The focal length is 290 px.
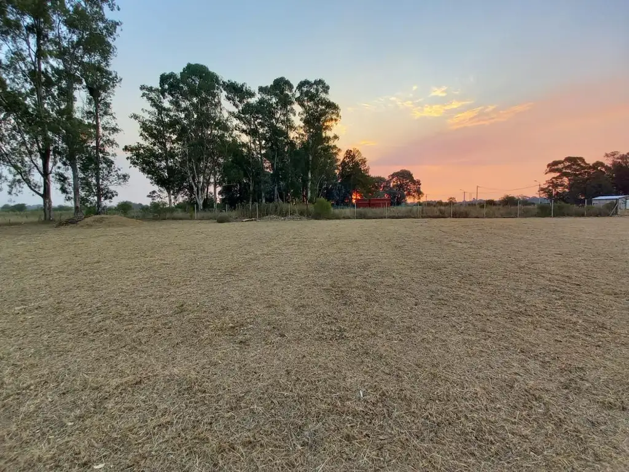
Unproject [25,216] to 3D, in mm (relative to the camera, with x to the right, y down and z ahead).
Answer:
(-20654, -1383, 20391)

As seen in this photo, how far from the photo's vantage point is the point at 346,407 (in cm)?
175

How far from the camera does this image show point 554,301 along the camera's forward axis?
126 inches

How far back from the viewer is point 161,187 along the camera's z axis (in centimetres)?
2928

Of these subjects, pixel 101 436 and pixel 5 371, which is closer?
pixel 101 436

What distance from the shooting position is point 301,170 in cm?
3019

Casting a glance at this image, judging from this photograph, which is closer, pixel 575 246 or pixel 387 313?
pixel 387 313

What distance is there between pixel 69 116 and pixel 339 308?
19011mm

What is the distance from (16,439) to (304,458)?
155 cm

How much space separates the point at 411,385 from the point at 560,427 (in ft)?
2.56

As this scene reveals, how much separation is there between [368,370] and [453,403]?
0.57 meters

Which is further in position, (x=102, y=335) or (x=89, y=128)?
(x=89, y=128)

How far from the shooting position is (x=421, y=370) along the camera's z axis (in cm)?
206

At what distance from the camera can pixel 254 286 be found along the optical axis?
3826 millimetres

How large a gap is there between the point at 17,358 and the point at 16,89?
20.2 meters

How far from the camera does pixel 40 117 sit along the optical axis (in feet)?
46.4

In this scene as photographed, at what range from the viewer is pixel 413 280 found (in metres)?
3.90

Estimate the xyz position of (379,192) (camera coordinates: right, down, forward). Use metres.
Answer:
(11.49, -7.68, 50.59)

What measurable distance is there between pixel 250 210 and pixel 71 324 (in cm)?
1734

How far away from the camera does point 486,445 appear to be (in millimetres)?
1460

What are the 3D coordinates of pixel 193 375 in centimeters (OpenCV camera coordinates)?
(-87, 100, 205)

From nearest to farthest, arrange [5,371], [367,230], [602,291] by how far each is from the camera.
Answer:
[5,371] < [602,291] < [367,230]

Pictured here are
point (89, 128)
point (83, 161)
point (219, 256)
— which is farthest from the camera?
point (83, 161)
